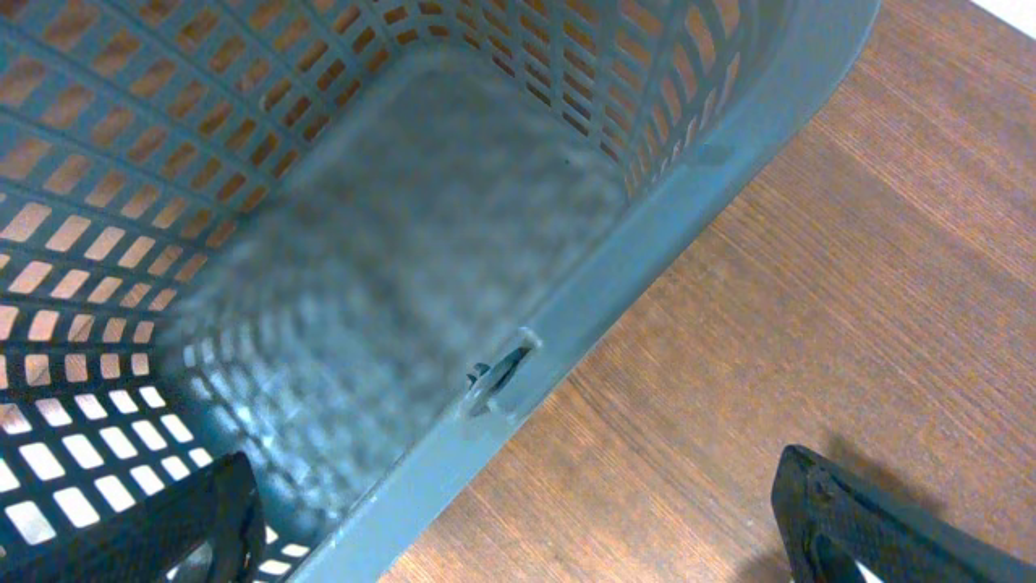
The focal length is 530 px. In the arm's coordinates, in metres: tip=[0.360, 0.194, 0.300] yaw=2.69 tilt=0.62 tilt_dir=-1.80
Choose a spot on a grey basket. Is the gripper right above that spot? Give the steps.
Grey basket: at (353, 200)
Spot straight below the gripper: (581, 399)
Error right in the image: about -0.175 m
Error up in the image: about 0.152 m
Image right, in the arm's axes = (cos(yaw), sin(yaw)) = (cos(2.69), sin(2.69)) = (-0.900, 0.436)
Image up, in the arm's axes = (-sin(yaw), cos(yaw)) = (-0.436, -0.900)
Move = error right * image right + error up * image up = -0.175 * (-0.900, 0.436) + 0.152 * (-0.436, -0.900) = (0.091, -0.213) m
Goal = tip + move = (0.360, 0.194) + (0.091, -0.213) = (0.451, -0.019) m
Distance to move = sqrt(0.091^2 + (-0.213)^2) = 0.232 m
Lined up (within 0.02 m)? 0.232 >= 0.02, so no
